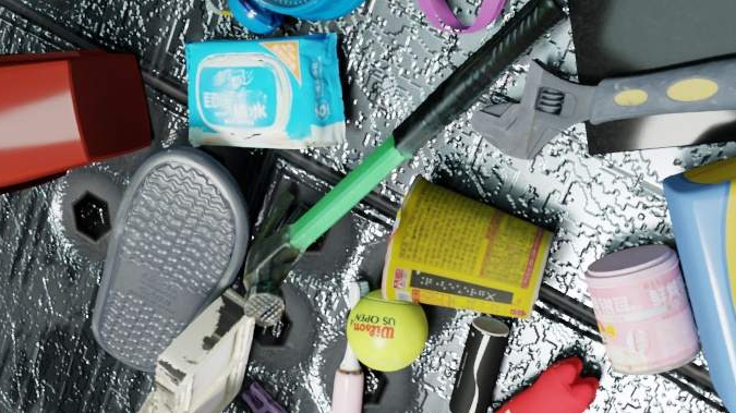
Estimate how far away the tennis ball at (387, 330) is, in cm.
80.3
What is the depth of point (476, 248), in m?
0.705
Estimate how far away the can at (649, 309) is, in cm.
71.7
